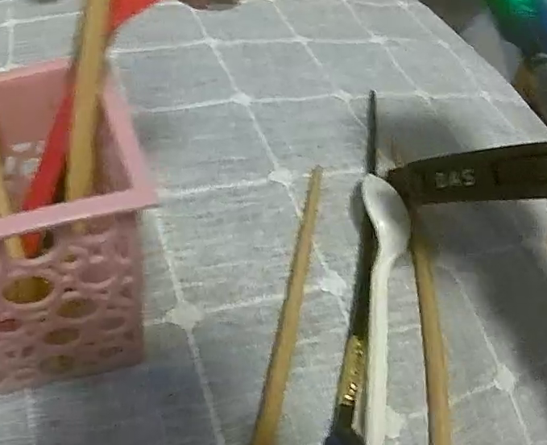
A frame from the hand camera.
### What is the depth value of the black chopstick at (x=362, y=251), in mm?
approx. 248 millimeters

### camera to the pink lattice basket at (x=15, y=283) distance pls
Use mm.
approx. 124 millimeters

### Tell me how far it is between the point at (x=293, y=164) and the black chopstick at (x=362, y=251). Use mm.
approx. 65 millimeters

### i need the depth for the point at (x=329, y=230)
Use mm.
approx. 254 millimeters

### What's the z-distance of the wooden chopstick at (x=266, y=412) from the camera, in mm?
approx. 182 millimeters

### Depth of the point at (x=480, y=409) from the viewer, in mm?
approx. 206 millimeters

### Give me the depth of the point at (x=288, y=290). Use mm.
approx. 223 millimeters

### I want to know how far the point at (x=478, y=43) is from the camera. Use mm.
approx. 1202 millimeters

